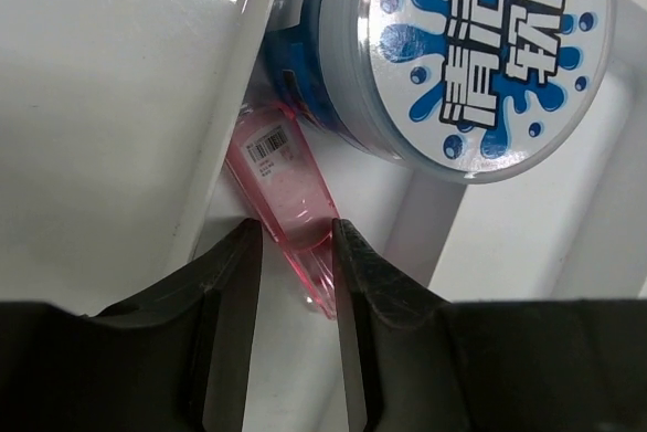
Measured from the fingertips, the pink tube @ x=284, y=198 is 13 mm away.
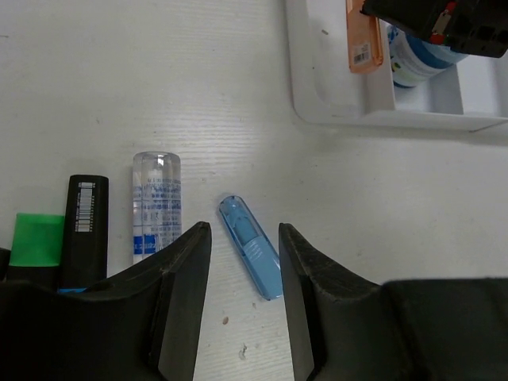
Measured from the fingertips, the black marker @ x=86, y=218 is 117 mm away.
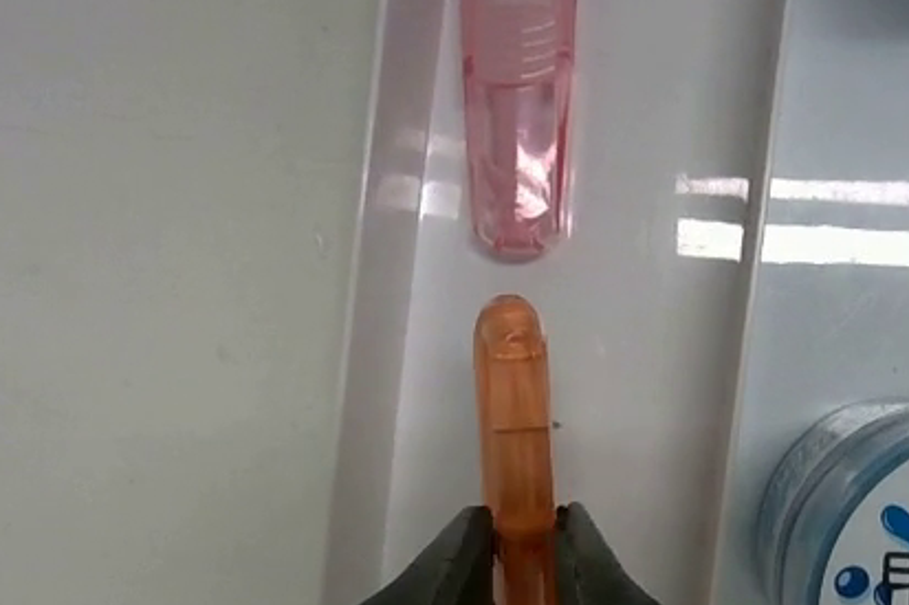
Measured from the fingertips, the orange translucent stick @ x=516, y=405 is 23 mm away.
